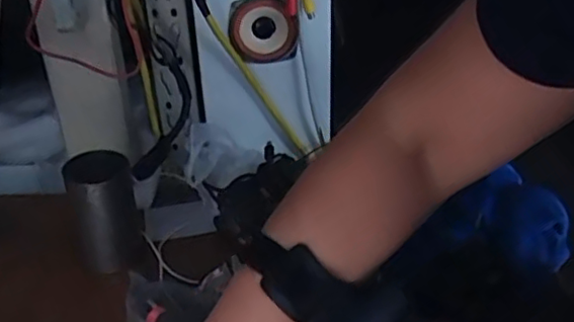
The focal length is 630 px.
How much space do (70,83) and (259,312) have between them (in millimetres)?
471

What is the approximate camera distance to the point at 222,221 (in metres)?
0.675

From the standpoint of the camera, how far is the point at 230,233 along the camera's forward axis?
67.0 centimetres

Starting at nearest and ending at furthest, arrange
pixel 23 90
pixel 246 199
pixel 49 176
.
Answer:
pixel 246 199
pixel 49 176
pixel 23 90

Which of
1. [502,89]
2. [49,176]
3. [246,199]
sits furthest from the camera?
[49,176]

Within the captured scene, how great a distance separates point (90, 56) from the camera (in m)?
0.686

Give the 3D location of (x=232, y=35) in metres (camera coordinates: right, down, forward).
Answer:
(-0.059, -0.136, 0.690)

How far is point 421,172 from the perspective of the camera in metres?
0.362

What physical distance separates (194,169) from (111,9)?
7.62 inches

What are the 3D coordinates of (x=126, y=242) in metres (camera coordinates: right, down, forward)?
(-0.170, 0.086, 0.671)

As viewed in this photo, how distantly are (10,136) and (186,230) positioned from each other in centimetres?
26.4

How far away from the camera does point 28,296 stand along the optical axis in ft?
2.073

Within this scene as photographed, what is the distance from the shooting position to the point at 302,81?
723mm

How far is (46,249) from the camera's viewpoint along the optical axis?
27.32 inches

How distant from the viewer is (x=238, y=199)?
70.6 cm

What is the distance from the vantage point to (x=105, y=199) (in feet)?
2.041

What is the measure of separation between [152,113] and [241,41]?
159 mm

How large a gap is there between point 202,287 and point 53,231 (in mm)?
237

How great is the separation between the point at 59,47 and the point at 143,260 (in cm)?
24.2

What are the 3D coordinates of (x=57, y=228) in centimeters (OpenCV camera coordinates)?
(-26.2, 7.7, 72.5)

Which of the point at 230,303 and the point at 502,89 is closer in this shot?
the point at 502,89

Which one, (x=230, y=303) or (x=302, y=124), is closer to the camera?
(x=230, y=303)

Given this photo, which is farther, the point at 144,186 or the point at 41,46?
the point at 144,186
